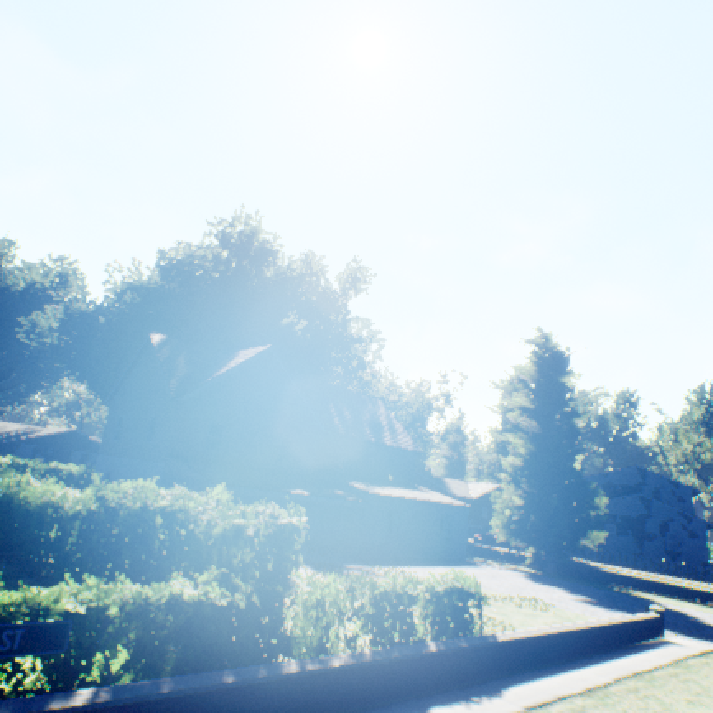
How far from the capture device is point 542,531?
1359 inches

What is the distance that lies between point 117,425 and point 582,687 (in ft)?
97.8

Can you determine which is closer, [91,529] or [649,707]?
[649,707]

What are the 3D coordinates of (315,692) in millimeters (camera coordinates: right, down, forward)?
(-658, 5158, 8233)

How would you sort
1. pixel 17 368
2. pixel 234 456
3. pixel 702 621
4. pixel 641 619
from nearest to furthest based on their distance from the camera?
pixel 641 619 < pixel 702 621 < pixel 234 456 < pixel 17 368

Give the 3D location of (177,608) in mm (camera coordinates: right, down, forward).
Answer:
(-2537, 3537, 7391)

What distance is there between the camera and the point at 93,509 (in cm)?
1345

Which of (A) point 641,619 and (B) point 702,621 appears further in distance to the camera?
(B) point 702,621

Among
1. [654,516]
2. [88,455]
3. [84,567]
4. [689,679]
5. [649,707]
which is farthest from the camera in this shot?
[88,455]

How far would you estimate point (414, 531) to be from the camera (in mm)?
32908

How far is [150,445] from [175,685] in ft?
79.5

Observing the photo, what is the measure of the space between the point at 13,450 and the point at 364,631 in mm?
55251

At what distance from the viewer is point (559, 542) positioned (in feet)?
111

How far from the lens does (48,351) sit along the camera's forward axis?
47.0 m

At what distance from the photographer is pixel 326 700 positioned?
837cm

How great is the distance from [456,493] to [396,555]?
38.0m

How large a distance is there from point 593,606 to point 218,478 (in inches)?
686

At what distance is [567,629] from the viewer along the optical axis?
45.6ft

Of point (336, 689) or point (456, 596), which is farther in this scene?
point (456, 596)

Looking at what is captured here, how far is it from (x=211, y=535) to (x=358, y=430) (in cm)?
2815

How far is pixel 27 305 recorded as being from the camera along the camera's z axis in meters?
52.8

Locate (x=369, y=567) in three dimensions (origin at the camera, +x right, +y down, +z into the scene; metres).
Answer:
(0.55, 10.15, 25.74)

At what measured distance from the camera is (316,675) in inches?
326
